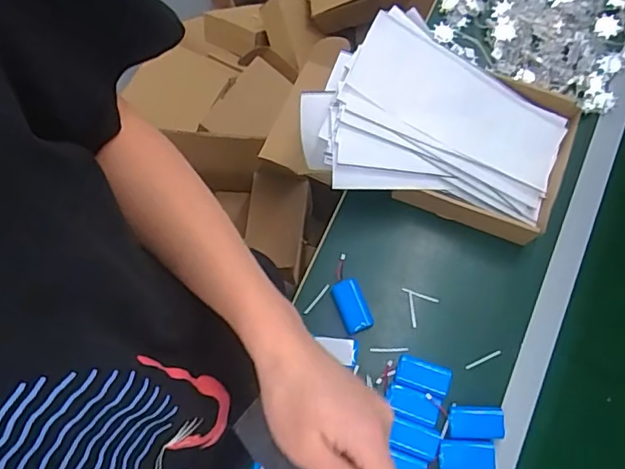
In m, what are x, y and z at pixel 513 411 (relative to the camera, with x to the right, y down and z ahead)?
(0.250, 0.219, 0.642)

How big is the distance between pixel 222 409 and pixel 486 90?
50.1 cm

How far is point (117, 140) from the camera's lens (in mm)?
409

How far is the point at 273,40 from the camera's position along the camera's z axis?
1191 millimetres

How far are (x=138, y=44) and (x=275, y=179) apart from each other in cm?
60.5

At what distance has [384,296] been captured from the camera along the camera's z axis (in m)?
0.700

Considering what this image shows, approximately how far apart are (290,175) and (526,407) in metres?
0.569

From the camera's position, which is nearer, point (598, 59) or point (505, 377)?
point (505, 377)

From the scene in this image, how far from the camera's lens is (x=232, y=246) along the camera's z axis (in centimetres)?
39.9

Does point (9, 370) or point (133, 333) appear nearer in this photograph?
point (9, 370)

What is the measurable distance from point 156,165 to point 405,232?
1.309 ft

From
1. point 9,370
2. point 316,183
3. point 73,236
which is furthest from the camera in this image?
point 316,183

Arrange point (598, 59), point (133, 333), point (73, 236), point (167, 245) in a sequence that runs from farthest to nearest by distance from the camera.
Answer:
point (598, 59), point (167, 245), point (133, 333), point (73, 236)

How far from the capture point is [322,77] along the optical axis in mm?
890

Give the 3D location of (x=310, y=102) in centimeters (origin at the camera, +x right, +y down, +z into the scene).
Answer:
(-0.2, -17.8, 71.3)

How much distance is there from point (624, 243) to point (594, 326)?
0.130 meters

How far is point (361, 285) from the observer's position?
2.313 feet

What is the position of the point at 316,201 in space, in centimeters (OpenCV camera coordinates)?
(1.0, -7.4, 117.3)

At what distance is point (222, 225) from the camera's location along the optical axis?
409 millimetres

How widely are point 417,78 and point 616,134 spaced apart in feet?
1.097

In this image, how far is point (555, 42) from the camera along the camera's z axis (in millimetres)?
744

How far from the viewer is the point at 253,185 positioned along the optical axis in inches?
39.20

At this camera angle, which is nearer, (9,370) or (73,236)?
(9,370)
